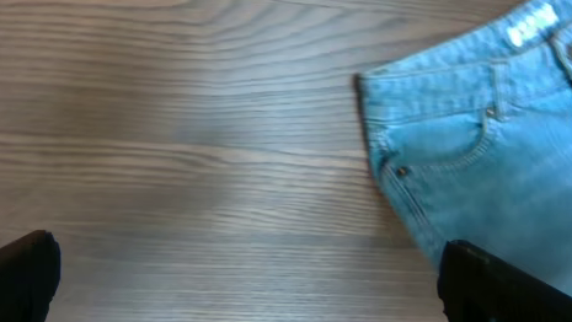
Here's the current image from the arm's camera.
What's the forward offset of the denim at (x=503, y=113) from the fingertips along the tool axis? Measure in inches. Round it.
~10 inches

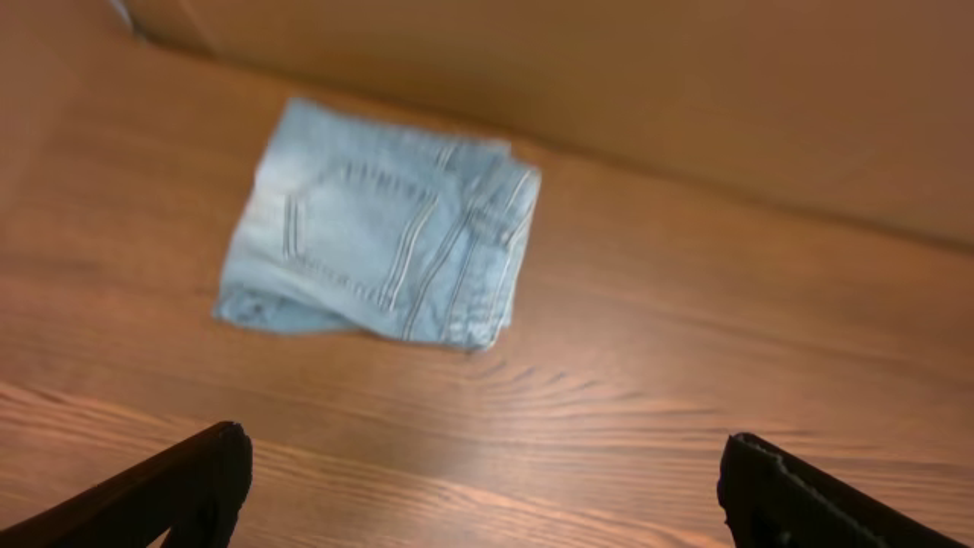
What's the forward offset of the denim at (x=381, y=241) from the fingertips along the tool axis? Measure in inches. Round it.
~14 inches

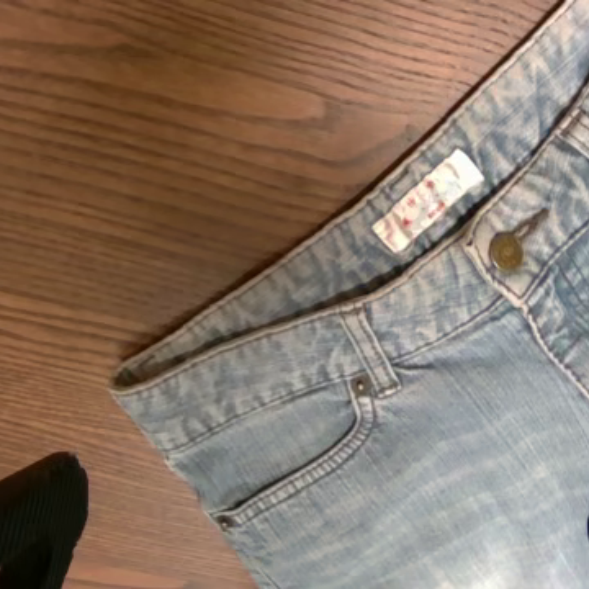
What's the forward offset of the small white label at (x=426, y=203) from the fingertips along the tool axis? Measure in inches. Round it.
~6 inches

